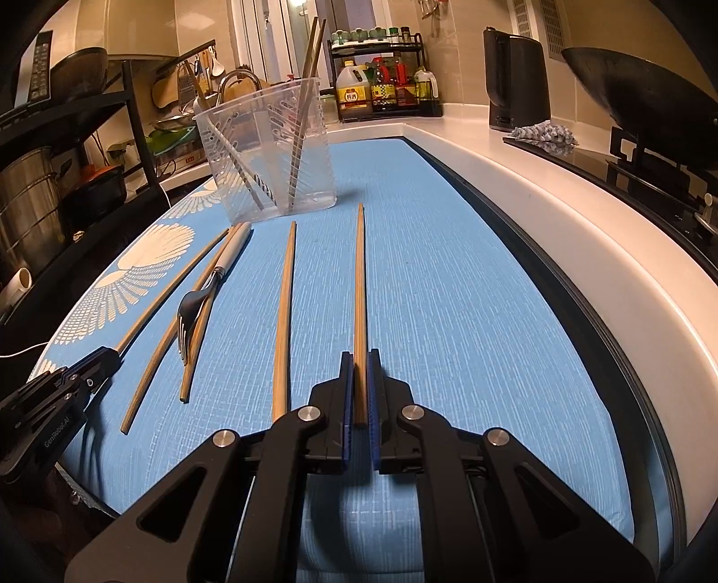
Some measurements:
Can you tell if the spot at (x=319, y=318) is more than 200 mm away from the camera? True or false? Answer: false
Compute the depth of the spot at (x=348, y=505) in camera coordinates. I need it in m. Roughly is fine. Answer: approximately 0.08 m
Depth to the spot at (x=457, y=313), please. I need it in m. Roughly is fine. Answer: approximately 0.15 m
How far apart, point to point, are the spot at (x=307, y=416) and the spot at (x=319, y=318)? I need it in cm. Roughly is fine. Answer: approximately 9 cm
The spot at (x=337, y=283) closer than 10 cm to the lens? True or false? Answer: false
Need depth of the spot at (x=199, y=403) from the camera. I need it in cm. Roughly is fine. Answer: approximately 12 cm
